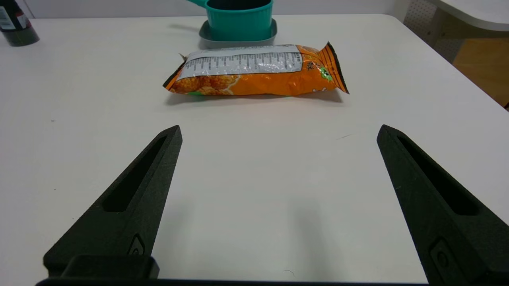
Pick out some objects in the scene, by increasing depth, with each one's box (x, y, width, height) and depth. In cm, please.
orange snack bag: [163, 43, 185, 53]; 30.3 cm
teal pot: [188, 0, 85, 41]; 38.9 cm
gray tray: [199, 19, 78, 30]; 42.0 cm

